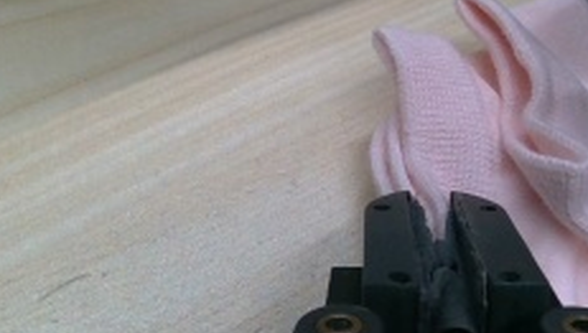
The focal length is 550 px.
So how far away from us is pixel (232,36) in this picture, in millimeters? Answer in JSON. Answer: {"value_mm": 152}
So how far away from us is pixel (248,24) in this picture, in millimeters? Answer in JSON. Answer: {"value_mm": 156}
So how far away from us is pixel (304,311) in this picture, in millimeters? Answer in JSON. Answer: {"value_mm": 108}
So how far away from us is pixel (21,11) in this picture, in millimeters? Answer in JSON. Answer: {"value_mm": 151}
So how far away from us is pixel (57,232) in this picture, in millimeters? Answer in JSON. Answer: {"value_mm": 116}
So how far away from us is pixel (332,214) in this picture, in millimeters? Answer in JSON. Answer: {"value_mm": 122}
